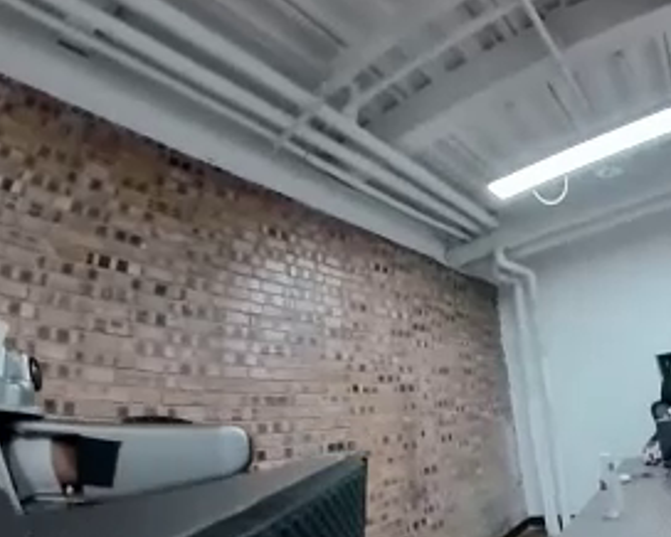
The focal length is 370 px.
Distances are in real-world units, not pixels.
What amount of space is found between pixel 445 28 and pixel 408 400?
6.874ft

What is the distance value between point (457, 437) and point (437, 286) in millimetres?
1131

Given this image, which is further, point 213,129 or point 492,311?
point 492,311

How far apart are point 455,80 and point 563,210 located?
124.1cm

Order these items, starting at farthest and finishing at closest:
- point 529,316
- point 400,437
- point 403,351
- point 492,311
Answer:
point 492,311
point 529,316
point 403,351
point 400,437

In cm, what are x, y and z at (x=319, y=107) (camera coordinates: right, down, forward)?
(-10.4, -71.8, 171.3)

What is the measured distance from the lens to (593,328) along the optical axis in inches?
97.47

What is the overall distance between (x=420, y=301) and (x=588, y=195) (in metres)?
1.431

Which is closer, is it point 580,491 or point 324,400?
point 324,400

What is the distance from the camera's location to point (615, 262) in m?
2.439

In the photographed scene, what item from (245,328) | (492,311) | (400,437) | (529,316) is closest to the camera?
(245,328)

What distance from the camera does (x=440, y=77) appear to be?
192.9 cm

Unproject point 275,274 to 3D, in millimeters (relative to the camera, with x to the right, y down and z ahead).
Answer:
(-295, 29, 1963)

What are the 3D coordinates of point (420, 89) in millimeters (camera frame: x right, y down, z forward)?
(421, -1038, 2050)

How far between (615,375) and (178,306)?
2.887 metres

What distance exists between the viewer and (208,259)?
5.804ft

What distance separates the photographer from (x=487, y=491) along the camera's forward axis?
2344mm

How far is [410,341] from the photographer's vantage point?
2404 mm

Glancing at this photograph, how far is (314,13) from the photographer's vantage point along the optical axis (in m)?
1.693

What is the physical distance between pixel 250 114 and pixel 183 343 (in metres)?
1.113

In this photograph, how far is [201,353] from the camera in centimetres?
162.2

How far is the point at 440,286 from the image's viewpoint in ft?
9.171

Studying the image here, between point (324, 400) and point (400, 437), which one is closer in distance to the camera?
point (324, 400)
